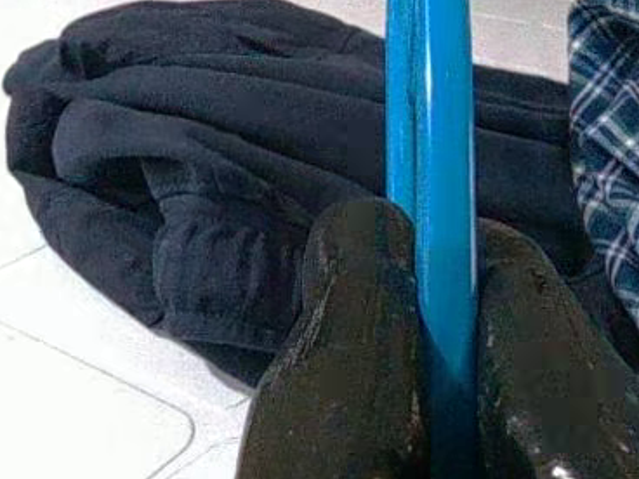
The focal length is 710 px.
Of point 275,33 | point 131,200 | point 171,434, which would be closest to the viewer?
point 171,434

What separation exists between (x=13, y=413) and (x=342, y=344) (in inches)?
6.69

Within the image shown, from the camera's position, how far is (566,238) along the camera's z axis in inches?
9.46

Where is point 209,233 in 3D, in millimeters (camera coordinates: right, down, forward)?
(-33, -2, 218)

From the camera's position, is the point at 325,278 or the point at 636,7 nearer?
the point at 325,278

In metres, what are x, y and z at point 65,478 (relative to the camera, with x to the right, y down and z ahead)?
(-0.064, 0.061, 0.189)

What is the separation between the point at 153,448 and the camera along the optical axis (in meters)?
0.197

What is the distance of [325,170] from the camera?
0.240 m

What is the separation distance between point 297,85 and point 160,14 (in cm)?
10.8

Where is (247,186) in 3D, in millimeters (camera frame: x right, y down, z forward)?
(-22, -17, 224)

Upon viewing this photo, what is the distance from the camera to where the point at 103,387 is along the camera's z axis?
21.4 centimetres

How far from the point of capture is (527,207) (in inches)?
9.56

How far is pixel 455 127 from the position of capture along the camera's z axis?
79mm

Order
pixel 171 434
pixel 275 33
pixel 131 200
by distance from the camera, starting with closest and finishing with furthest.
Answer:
pixel 171 434 → pixel 131 200 → pixel 275 33

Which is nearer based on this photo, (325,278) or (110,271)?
(325,278)

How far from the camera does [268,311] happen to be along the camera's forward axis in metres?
0.213

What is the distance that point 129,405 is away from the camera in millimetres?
209

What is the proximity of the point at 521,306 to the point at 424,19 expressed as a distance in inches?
1.48

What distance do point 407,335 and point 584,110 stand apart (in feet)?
0.634

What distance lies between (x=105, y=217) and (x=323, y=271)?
7.13 inches

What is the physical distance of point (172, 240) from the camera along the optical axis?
22.0 cm

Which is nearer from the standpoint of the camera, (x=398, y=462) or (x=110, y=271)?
(x=398, y=462)
